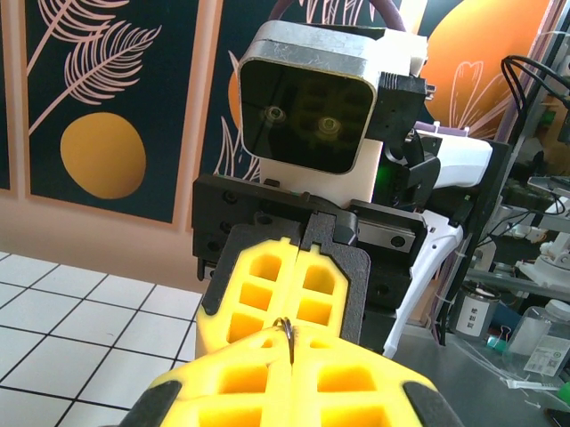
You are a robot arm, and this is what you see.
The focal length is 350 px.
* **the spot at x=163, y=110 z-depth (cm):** 68.9
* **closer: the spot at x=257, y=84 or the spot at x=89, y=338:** spot at x=257, y=84
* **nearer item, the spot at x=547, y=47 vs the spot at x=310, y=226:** spot at x=310, y=226
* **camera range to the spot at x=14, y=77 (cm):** 67.9
